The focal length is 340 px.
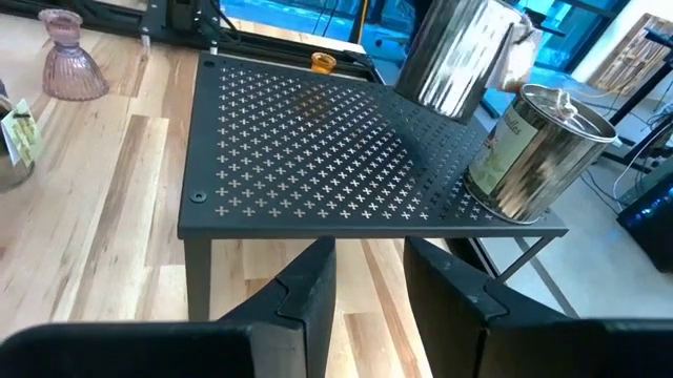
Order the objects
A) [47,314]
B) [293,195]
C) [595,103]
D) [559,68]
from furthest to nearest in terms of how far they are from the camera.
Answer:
1. [559,68]
2. [595,103]
3. [47,314]
4. [293,195]

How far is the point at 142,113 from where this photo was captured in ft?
1.474

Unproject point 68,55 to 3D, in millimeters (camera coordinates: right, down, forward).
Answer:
(-333, -164, 409)

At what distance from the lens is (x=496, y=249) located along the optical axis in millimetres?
450

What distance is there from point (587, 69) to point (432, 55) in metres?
4.914

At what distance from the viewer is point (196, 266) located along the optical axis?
0.731 ft

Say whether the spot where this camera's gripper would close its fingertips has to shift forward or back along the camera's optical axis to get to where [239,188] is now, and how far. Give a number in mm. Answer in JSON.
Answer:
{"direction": "forward", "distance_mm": 113}

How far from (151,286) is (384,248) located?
0.247 m

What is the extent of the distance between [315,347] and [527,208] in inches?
10.42

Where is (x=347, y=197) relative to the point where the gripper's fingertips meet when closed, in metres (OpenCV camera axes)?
(-0.007, -0.013, 0.138)

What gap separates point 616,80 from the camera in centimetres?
391.1

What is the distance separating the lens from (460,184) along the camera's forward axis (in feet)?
0.992

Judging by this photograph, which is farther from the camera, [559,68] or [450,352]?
[559,68]

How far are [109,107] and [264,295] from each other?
48.8cm

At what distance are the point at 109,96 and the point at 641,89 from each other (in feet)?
13.638

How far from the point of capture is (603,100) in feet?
12.524

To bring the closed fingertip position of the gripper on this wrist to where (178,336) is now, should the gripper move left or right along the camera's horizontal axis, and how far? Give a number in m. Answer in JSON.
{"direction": "left", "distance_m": 0.027}

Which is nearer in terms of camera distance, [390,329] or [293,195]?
[293,195]

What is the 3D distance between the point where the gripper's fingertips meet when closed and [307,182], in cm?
14.3

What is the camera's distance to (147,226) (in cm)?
33.6

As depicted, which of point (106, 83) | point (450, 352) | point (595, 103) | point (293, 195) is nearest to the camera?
point (450, 352)

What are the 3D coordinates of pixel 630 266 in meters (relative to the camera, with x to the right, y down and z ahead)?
(1.727, 0.456, 2.024)

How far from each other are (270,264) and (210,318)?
78mm

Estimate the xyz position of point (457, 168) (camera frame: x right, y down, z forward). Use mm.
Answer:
(109, -21, 321)

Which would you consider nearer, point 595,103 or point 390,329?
point 390,329

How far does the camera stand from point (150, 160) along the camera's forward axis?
0.398 m

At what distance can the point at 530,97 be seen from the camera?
26.1 cm
